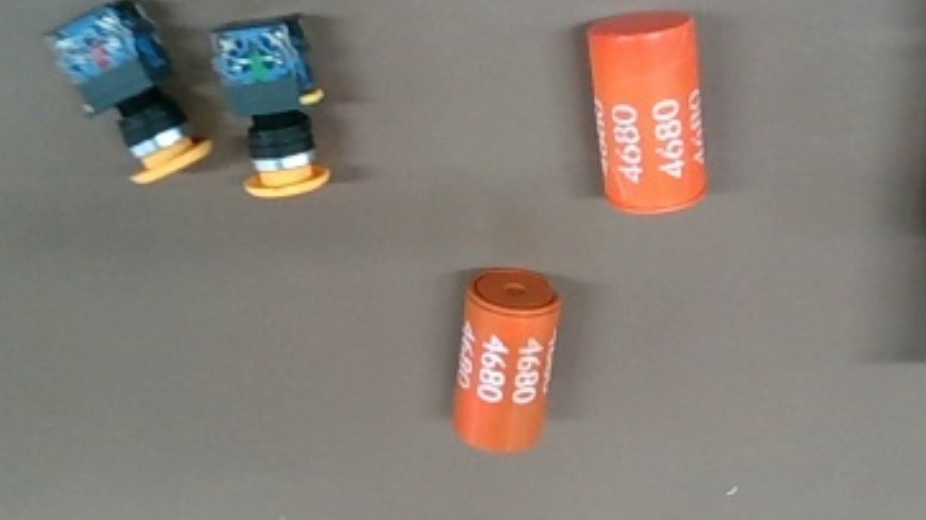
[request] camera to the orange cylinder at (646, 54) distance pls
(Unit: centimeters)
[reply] 40.9
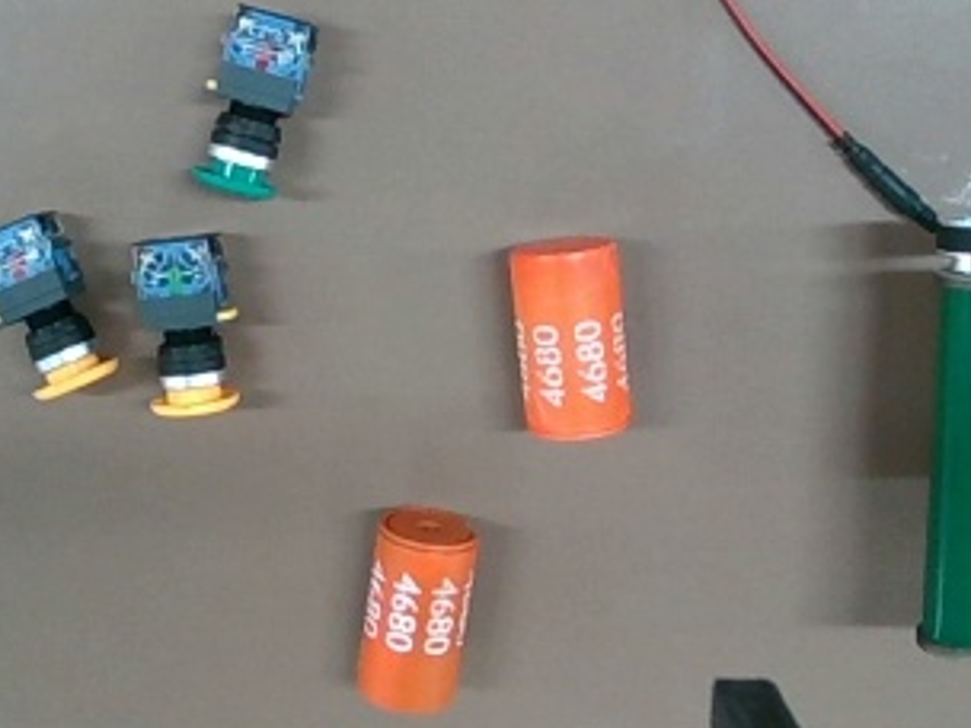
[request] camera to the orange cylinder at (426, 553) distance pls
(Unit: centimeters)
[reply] 52.9
